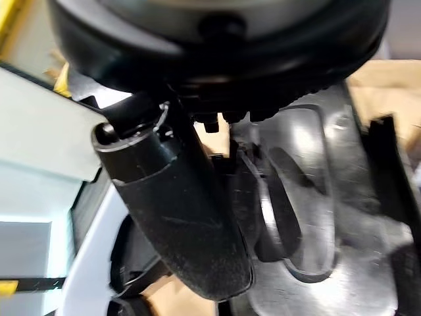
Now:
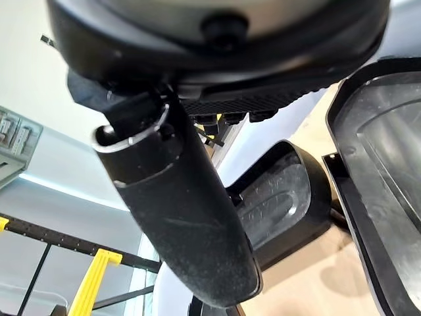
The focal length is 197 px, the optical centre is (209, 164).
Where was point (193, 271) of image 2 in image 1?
on the gripper
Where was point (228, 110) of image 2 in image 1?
on the gripper
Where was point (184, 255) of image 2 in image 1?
on the gripper
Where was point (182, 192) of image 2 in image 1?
on the gripper
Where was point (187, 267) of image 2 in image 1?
on the gripper
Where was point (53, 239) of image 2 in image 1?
out of view
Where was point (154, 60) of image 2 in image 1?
on the gripper
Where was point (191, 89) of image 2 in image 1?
on the gripper
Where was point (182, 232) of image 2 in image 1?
on the gripper
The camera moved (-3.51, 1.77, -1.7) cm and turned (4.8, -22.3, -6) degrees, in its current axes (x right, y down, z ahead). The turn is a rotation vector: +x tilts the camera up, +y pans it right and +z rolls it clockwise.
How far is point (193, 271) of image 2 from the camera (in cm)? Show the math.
Same point in image 1: it moves with the camera, so can't triangulate
Depth by eye ≈ 8.5 cm
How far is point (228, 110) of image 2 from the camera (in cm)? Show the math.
Same point in image 1: it moves with the camera, so can't triangulate
Depth by eye ≈ 7.6 cm
